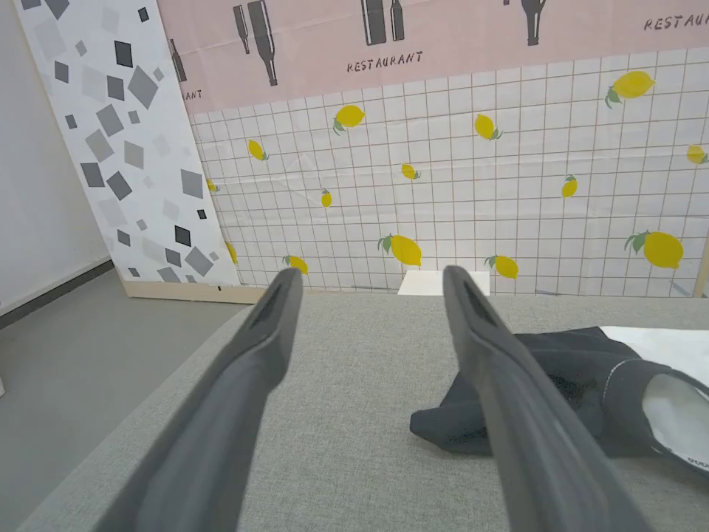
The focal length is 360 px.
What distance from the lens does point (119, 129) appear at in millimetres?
1138

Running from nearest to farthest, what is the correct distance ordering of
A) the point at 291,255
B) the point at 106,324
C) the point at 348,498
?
the point at 348,498 → the point at 291,255 → the point at 106,324

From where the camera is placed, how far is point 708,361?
0.26 m

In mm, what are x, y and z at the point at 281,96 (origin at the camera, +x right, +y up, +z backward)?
(-194, 445, -934)

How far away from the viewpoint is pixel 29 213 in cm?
152.5

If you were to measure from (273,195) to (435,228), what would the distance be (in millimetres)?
483

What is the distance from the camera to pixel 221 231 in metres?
1.20

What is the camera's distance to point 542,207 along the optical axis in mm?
863

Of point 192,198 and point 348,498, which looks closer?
point 348,498

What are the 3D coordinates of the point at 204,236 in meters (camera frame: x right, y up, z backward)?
(-0.509, 0.101, -1.233)

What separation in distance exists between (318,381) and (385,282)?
29.33 inches

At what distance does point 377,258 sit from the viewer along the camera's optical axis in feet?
3.51

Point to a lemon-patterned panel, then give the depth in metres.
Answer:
(481, 185), 0.885 metres

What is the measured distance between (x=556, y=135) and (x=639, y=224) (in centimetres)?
28.7

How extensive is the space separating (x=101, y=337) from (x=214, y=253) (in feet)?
1.71

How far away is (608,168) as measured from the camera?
78.2 cm

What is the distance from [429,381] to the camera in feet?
1.09

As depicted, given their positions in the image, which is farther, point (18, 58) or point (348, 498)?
point (18, 58)

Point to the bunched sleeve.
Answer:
(474, 421)
